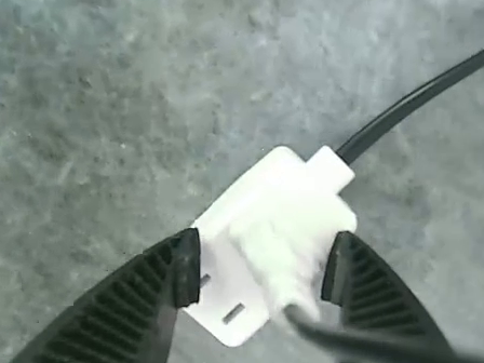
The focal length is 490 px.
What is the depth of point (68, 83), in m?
0.13
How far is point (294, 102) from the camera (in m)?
0.13
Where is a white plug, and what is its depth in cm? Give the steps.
Location: (268, 232)
Endpoints: (201, 324), (352, 172)
Apparent size = √((352 − 201)² + (324 − 172)²) = 214 px
Real size ≈ 5.7 cm
Depth = focal length × real size ÷ apparent size = 490 × 5.7 ÷ 214 = 13.1 cm
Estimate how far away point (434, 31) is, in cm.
12.5
